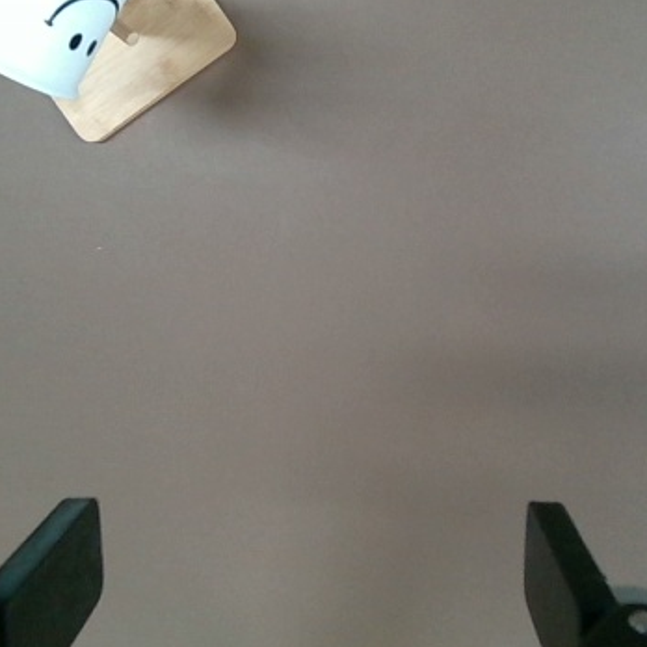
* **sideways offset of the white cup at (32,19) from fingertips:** Left 14.4 centimeters
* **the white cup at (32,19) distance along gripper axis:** 18.7 centimeters
